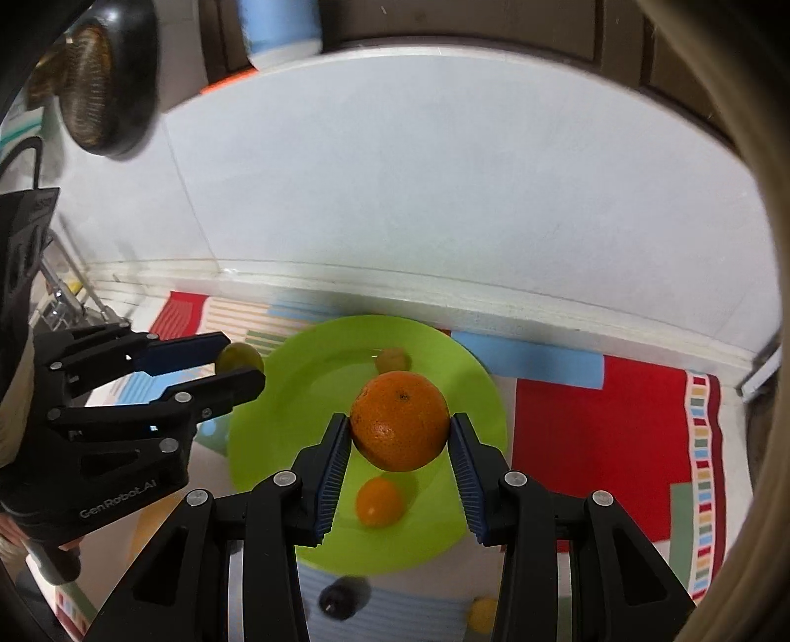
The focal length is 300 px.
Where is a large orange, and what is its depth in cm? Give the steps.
Pixel: (399, 413)
Endpoints: (400, 371), (400, 471)
Span in pixels = 471 - 371 = 100 px
True span ≈ 3.9 cm
Depth = focal length * true span / span in pixels = 300 * 3.9 / 100 = 11.7 cm
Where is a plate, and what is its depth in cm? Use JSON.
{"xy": [319, 371], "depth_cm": 26.0}
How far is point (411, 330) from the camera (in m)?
0.27
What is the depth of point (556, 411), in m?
0.23
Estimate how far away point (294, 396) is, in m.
0.25
